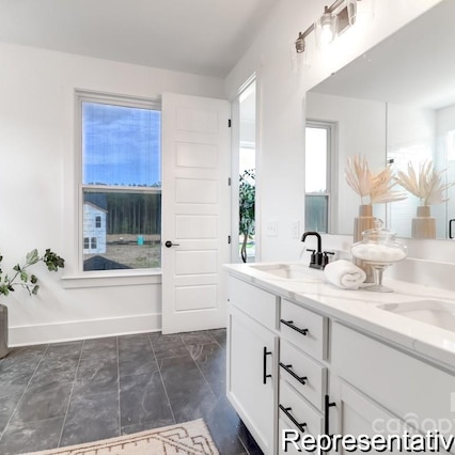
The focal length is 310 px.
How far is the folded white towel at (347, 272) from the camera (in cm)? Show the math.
Opposite edges: (324, 274), (366, 274)
Physical size ~ 15.6 cm
Size in the image = 366 - 324 = 42 px
Depth = focal length * physical size / size in the image = 310 * 15.6 / 42 = 115.1 cm
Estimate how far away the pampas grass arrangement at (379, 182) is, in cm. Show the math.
Opposite edges: (348, 159), (407, 197)
Physical size ~ 30.9 cm
Size in the image = sqrt((407 - 348)**2 + (197 - 159)**2) = 70 px
Depth = focal length * physical size / size in the image = 310 * 30.9 / 70 = 136.8 cm
